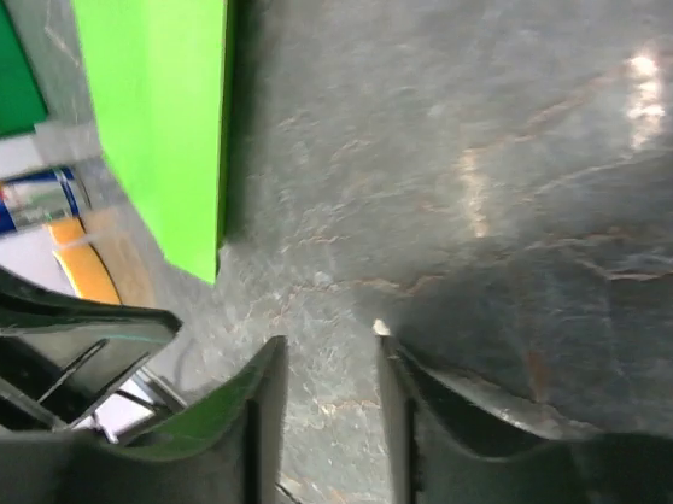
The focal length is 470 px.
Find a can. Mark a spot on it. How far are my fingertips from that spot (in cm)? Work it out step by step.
Where the fingertips would meet: at (332, 348), depth ≈ 14.9 cm
Can: at (47, 195), depth ≈ 43.3 cm
Ahead = object depth − fingertip depth = 43.3 − 14.9 = 28.4 cm
Right of the fingertips ≈ -26.8 cm
Down from the fingertips ≈ -10.6 cm
Total distance = √(ahead² + right² + down²) = √(28.4² + (-26.8)² + (-10.6)²) = 40.5 cm
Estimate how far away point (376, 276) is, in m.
0.142
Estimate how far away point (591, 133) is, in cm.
7.9
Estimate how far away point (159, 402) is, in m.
0.546
